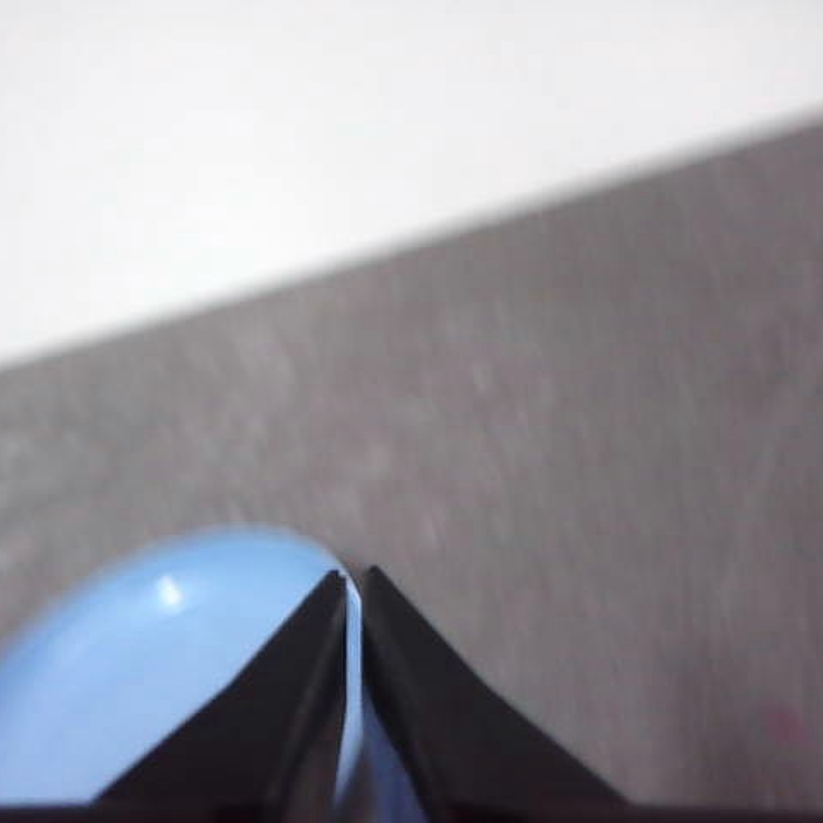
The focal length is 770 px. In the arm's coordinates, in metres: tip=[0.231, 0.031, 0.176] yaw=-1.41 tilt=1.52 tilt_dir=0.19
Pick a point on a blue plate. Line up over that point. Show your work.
Blue plate: at (131, 678)
Spot straight below the gripper: below the image
Gap right in the image ≈ -0.160 m
Gap up in the image ≈ 0.169 m
Image right, in the arm's axes = (cos(yaw), sin(yaw)) = (cos(-1.41), sin(-1.41)) = (0.160, -0.987)
Image up, in the arm's axes = (-sin(yaw), cos(yaw)) = (0.987, 0.160)
Move = gap right × image right + gap up × image up = -0.160 × (0.160, -0.987) + 0.169 × (0.987, 0.160) = (0.141, 0.185) m
Target = tip + move = (0.231, 0.031) + (0.141, 0.185) = (0.372, 0.216) m
Distance to move = √(0.141² + 0.185²) = 0.233 m
Lined up to begin with (within 0.02 m)? 0.233 ≥ 0.02, so no
